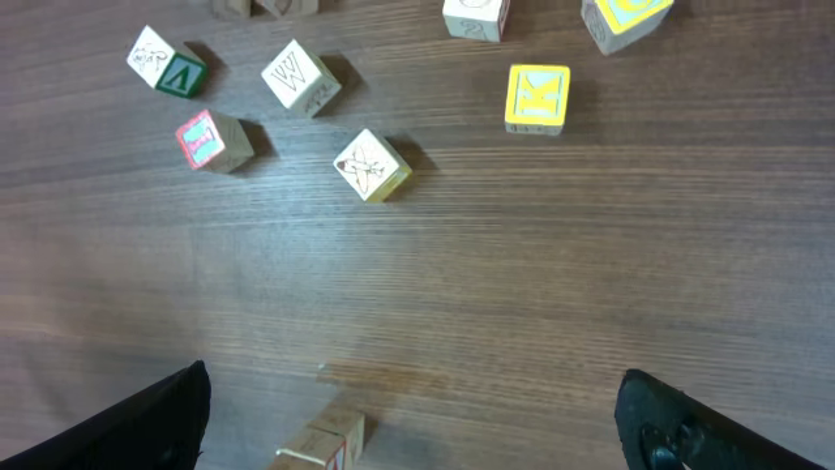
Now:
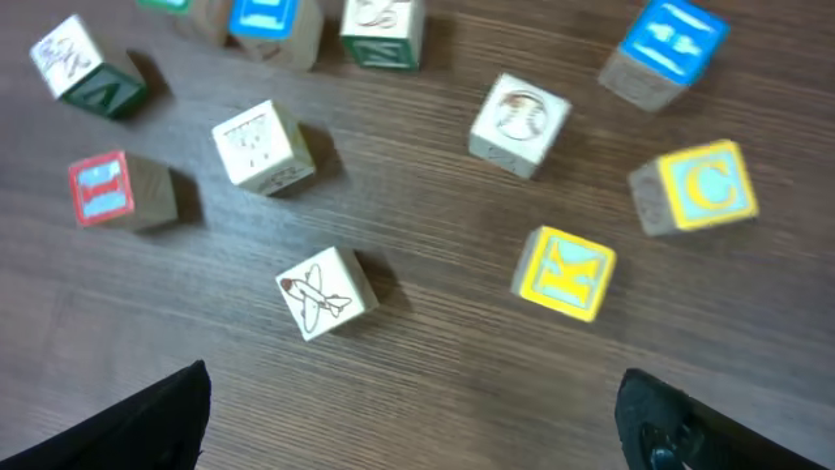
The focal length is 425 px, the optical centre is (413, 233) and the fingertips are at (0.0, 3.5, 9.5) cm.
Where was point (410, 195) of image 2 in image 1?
[416, 83]
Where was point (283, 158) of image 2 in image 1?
[316, 78]
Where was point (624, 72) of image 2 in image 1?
out of view
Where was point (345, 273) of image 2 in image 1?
[379, 144]
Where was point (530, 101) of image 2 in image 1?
out of view
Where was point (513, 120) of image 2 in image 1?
out of view
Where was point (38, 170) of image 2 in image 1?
[153, 150]
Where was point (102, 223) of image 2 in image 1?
[208, 165]
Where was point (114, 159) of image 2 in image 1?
[202, 117]
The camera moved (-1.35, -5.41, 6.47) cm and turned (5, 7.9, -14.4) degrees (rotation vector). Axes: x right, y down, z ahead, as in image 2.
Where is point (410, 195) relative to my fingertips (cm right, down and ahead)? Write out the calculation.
In image 1: (416, 83)
Lens distortion: small
Without the rotation = (416, 83) rotated by (-5, -7.9, 14.4) degrees = (390, 121)
Shift in y = 121 − 195 = -74 px
Pixels from centre = 121 − 233 = -112 px
Depth = (focal length × move down − pixels from centre × move ahead) / shift = (425 × (-5.41) − (-112) × 6.47) / (-74) = (-2299.25 − (-724.64)) / (-74) = -1574.61 / (-74) = 21.3 cm
Right of the camera = (x − centre x) × depth / focal length = (410 − 413) × 21.3 / 425 = -0.2 cm
Down from the camera = (y − centre y) × depth / focal length = (195 − 233) × 21.3 / 425 = -1.9 cm
From the fingertips = (right, down, depth) − fingertips = (-0.2, -1.9, 21.3) − (0.0, 3.5, 9.5) = (-0.2, -5.4, 11.8) cm
Would the fingertips close on that exact spot? no
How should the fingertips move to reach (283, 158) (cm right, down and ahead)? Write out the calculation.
In image 1: (316, 78)
Lens distortion: small
Without the rotation = (316, 78) rotated by (-5, -7.9, 14.4) degrees = (295, 87)
Shift in y = 87 − 158 = -71 px
Pixels from centre = 87 − 233 = -146 px
Depth = (focal length × move down − pixels from centre × move ahead) / shift = (425 × (-5.41) − (-146) × 6.47) / (-71) = (-2299.25 − (-944.62)) / (-71) = -1354.63 / (-71) = 19.1 cm
Right of the camera = (x − centre x) × depth / focal length = (283 − 413) × 19.1 / 425 = -5.8 cm
Down from the camera = (y − centre y) × depth / focal length = (158 − 233) × 19.1 / 425 = -3.4 cm
From the fingertips = (right, down, depth) − fingertips = (-5.8, -3.4, 19.1) − (0.0, 3.5, 9.5) = (-5.8, -6.9, 9.6) cm
Would the fingertips close on that exact spot? no
